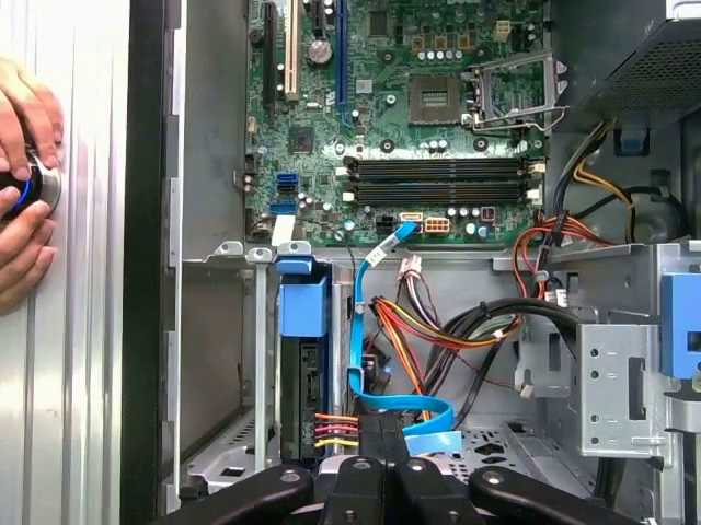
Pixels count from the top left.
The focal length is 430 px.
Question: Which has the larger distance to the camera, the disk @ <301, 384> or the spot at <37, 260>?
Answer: spot at <37, 260>

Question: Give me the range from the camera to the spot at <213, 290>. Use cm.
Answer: 31.2

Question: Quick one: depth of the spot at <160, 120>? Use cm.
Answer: 21.2

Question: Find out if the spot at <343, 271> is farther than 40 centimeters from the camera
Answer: no

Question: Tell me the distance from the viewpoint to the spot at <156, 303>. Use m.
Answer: 0.210

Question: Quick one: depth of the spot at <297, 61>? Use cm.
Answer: 35.6

